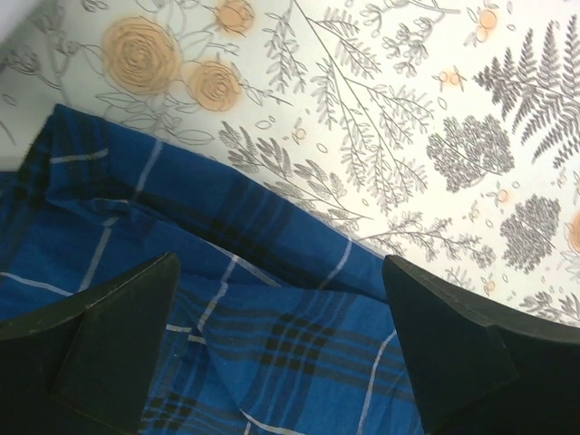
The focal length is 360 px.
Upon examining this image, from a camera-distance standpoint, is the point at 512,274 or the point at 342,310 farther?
the point at 512,274

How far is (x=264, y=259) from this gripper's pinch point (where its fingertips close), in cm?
7.1

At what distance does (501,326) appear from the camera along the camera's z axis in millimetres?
74

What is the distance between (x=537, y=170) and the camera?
0.266 metres

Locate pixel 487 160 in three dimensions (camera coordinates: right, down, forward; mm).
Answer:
(147, -43, 253)

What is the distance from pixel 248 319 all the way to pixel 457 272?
16.2 cm

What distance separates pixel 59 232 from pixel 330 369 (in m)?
0.178

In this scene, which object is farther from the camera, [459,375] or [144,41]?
[144,41]

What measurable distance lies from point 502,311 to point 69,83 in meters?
0.212

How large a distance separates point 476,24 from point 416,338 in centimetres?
21.8

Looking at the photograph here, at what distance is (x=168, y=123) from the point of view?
7.77 inches

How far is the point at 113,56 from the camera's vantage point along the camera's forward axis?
18.4cm

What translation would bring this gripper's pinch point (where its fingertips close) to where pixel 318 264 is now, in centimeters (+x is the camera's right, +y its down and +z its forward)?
(2.4, 0.9, 7.4)

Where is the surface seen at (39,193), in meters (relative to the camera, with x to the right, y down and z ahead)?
(-0.118, -0.013, 0.170)

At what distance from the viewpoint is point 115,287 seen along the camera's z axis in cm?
10.3

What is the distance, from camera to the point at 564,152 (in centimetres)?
26.8

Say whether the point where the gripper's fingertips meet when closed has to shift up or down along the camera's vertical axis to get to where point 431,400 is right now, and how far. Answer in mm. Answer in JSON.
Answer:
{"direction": "down", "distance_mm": 34}

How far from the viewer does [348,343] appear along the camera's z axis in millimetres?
231

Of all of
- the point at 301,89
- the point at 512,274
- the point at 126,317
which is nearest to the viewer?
the point at 126,317

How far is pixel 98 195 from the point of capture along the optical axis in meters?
0.174

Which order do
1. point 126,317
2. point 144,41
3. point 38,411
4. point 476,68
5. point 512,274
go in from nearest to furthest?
point 38,411, point 126,317, point 144,41, point 476,68, point 512,274

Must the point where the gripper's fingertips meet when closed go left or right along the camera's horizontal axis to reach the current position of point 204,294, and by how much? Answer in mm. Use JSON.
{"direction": "left", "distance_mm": 45}

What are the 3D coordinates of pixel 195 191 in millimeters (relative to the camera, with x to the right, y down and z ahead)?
(-48, -16, 195)

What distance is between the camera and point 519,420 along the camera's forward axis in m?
0.068

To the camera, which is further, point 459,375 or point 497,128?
point 497,128

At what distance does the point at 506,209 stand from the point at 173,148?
9.55 inches

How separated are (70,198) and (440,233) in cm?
23.4
